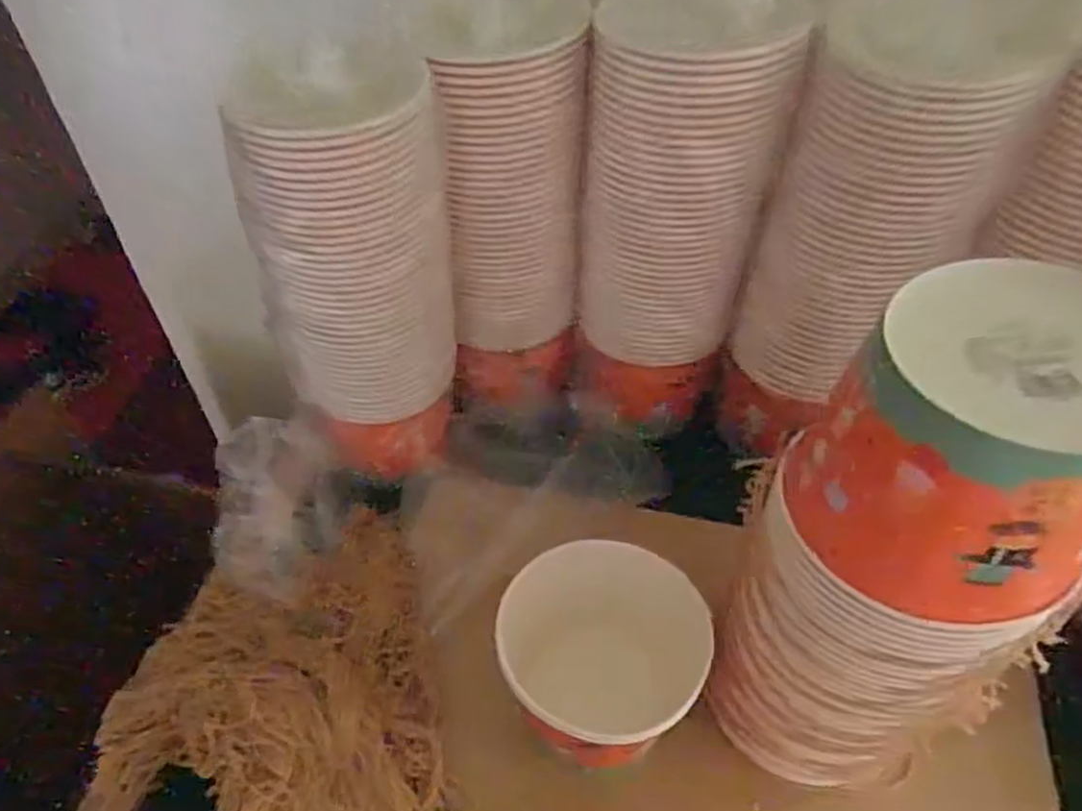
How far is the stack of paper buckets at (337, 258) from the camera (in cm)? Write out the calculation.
Opposite edges: (318, 40), (384, 476)
True span: about 42.3 cm
Span in pixels = sqrt((384 - 318)^2 + (476 - 40)^2) = 441 px
Focal length: about 740 px
Depth = focal length * true span / span in pixels = 740 * 42.3 / 441 = 71.0 cm
